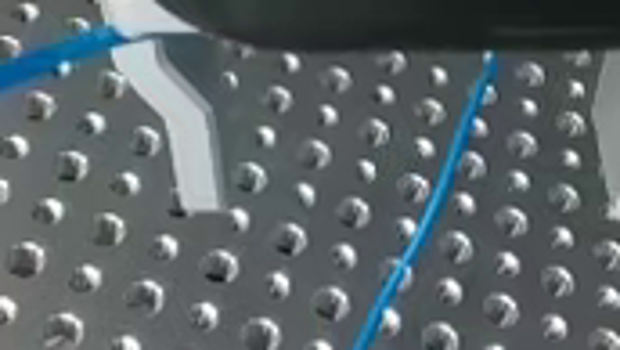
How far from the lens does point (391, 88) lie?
1.019 feet

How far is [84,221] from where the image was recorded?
0.262m

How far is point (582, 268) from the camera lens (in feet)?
0.950

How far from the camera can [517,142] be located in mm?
313

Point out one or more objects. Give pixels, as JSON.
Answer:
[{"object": "cable", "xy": [409, 265]}]

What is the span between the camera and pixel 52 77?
0.931ft

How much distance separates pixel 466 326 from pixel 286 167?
0.201 feet

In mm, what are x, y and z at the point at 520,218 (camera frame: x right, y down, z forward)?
(57, 12, 296)

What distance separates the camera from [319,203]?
0.926ft

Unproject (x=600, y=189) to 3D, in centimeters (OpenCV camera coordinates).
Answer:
(8.2, 0.4, 30.7)

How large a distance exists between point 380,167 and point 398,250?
2.6 cm

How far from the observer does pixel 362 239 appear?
27.9 cm

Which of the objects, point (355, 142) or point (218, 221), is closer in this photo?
point (218, 221)

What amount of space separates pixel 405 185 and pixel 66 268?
93mm

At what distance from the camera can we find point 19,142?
10.69 inches

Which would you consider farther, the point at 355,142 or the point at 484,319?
the point at 355,142
